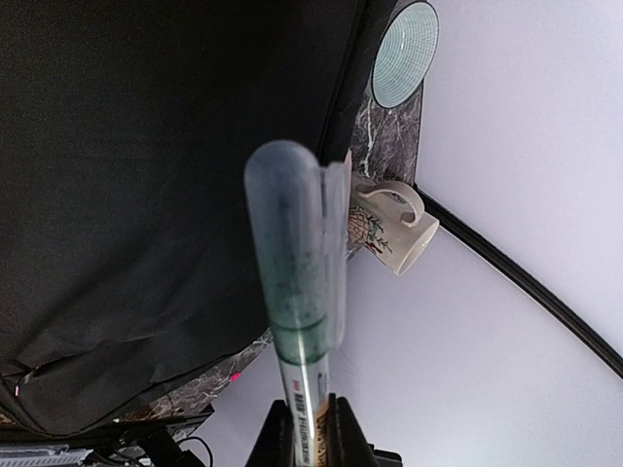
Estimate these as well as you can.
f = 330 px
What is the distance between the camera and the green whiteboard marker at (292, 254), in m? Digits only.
0.053
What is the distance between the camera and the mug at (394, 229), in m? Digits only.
0.398
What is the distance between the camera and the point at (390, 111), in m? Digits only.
0.437
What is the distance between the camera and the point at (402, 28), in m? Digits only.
0.283
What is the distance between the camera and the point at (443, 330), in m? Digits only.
0.692
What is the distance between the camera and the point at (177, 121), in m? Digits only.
0.133
